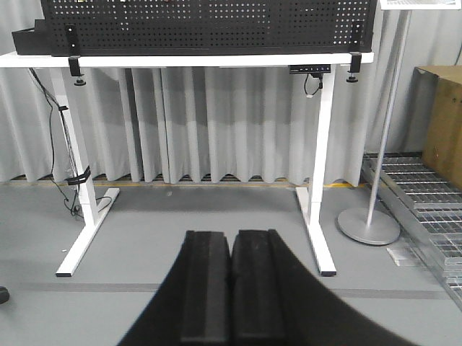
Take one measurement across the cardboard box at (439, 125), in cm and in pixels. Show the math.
Actual size: about 56.0 cm
Endpoints: (439, 65), (439, 174)
Size in pixels = 174 - 65 = 109 px
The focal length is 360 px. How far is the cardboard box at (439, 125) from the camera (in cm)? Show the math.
Distance from the camera = focal length * actual size / size in pixels = 360 * 56.0 / 109 = 185.0 cm
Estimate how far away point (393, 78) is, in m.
1.403
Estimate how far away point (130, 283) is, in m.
1.397
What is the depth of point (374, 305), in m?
1.266
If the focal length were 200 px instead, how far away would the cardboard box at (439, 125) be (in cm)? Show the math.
Distance from the camera = focal length * actual size / size in pixels = 200 * 56.0 / 109 = 102.8 cm
